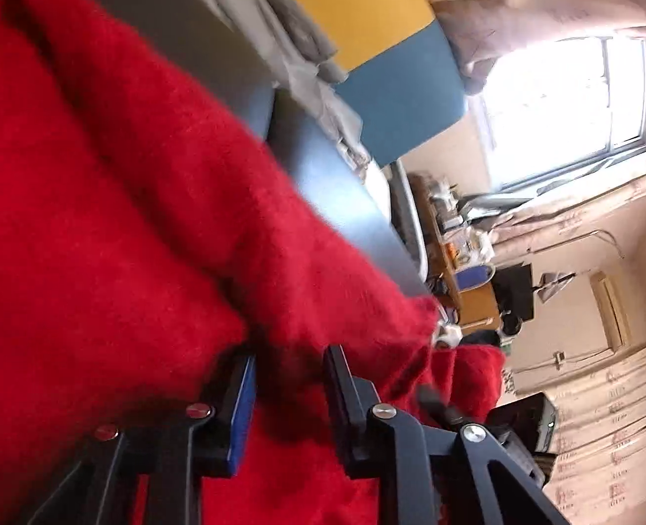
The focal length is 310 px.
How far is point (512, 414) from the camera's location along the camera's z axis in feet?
0.802

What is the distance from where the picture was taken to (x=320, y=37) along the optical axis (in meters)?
0.557

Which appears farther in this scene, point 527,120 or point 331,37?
point 527,120

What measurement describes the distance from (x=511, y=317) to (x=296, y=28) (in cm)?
269.8

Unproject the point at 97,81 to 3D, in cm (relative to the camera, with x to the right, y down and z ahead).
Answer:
(-7.9, -6.8, 7.4)

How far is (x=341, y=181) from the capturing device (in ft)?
1.147

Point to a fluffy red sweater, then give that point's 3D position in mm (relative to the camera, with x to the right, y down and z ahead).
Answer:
(73,173), at (-85, -32, 76)

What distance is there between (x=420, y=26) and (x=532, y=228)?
1.322m

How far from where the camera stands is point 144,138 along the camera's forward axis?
88mm

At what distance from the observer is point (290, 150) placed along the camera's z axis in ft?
0.847

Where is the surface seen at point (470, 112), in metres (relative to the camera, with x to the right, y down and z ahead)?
(0.692, -0.682, 1.157)

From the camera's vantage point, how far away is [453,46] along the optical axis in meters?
0.745

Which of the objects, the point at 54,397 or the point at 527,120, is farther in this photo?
the point at 527,120

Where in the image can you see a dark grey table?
[337, 183]

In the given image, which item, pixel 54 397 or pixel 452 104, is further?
pixel 452 104

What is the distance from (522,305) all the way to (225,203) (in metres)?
2.890

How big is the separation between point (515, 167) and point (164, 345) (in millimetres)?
1917

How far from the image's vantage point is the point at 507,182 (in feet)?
5.086

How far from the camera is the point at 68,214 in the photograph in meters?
0.072
